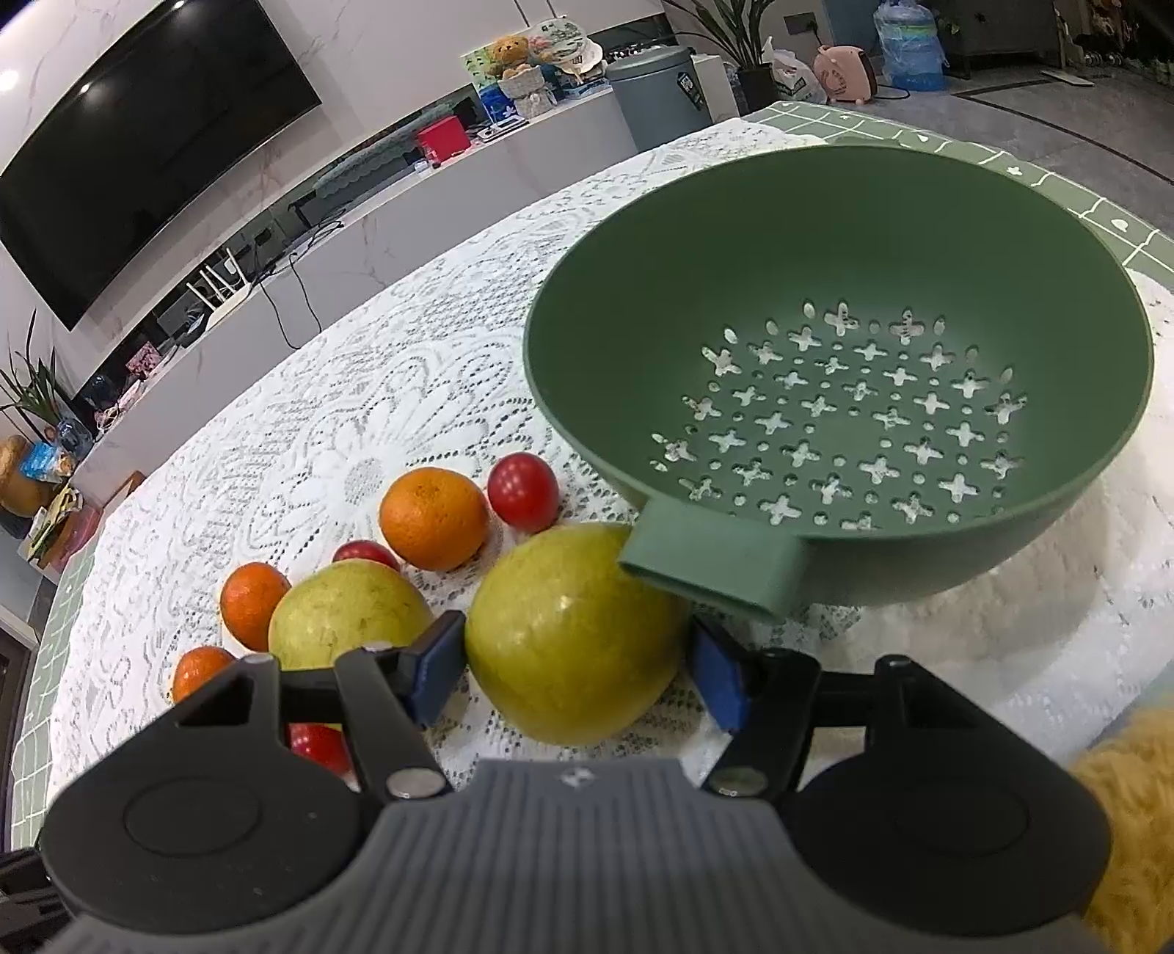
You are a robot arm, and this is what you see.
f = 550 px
Q: I'm about to grab the orange @ <434, 514>. How wide is it? Measure in millimetres. Return JSON.
A: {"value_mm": 45}
Q: Identify the one closer to the camera: the grey bin or the orange @ <434, 514>. Return JSON.
A: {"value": "orange"}
Q: Estimate, in the real 3D scene, the distance from the green colander @ <845, 372> to the grey bin @ <658, 91>. Measure in millimetres. Return JSON.
A: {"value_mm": 1437}
